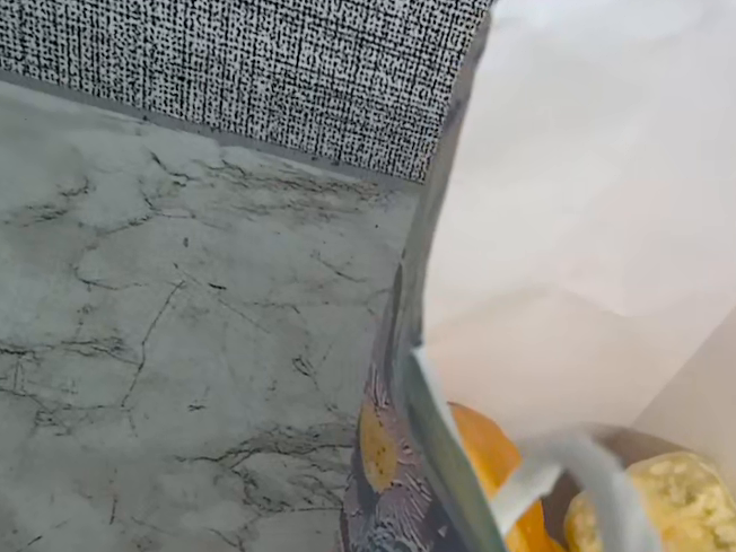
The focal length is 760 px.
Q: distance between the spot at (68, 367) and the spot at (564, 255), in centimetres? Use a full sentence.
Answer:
Taking depth into account, the spot at (68, 367) and the spot at (564, 255) are 26.3cm apart.
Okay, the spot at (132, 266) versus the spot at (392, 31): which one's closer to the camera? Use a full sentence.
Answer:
In this photo, of the spot at (132, 266) and the spot at (392, 31), the one closer to the camera is the spot at (132, 266).
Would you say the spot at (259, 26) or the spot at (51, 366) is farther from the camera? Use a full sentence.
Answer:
Comparing how far the spot at (259, 26) and the spot at (51, 366) are from the camera, the farther is the spot at (259, 26).
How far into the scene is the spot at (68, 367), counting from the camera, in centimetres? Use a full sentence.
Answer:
The estimated depth of the spot at (68, 367) from the camera is 36.2cm.
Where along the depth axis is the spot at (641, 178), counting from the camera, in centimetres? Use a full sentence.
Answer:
The spot at (641, 178) sits 16.3cm from the camera.
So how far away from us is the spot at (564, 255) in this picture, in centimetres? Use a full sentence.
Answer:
Relative to the camera, the spot at (564, 255) sits at a depth of 17.5cm.
